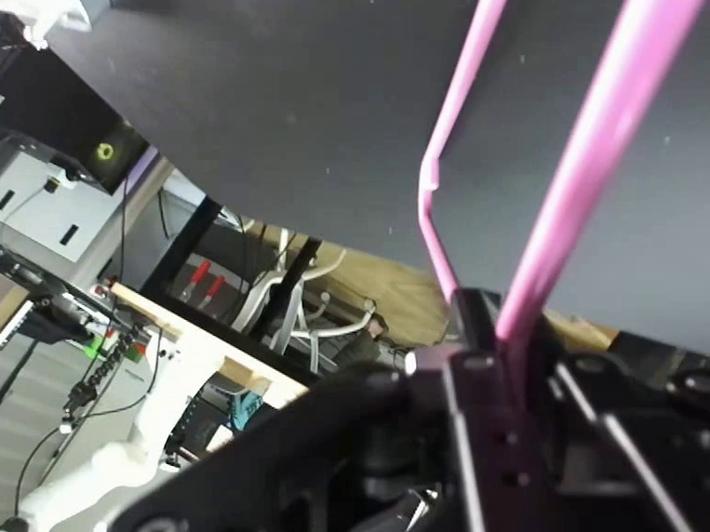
i need the depth for the point at (252, 302)
Use mm. Leave out the unit.
2507
distance camera the point at (191, 492)
Use mm. Leave out the unit.
93
Not the pixel distance, the real one: how far is the point at (252, 302) from the point at (670, 362) (mm)? Leave out the unit.
1824
Which has the lower depth value, the point at (8, 223) or the point at (41, 330)?
point at (8, 223)
Straight-line distance, the point at (191, 492) to the point at (41, 330) (mm)? Leave out the unit.
4044
Which one is closer up, the point at (462, 227) or the point at (670, 362)?
point at (462, 227)
